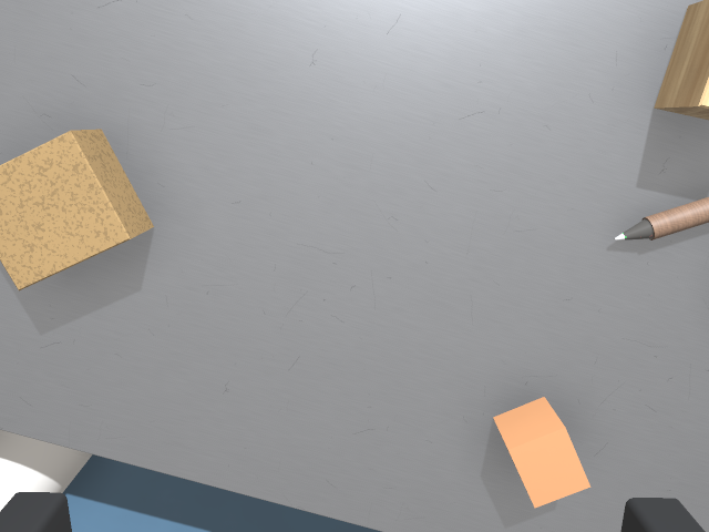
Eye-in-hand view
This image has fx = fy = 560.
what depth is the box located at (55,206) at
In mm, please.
That's 318 mm.
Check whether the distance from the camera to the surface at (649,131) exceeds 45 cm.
no
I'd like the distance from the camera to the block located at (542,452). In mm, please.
That's 359 mm.
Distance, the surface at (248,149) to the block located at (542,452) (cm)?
I'd say 26.6 cm.
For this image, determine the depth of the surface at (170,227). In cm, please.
Its depth is about 36.3 cm.
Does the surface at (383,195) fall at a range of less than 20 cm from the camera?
no
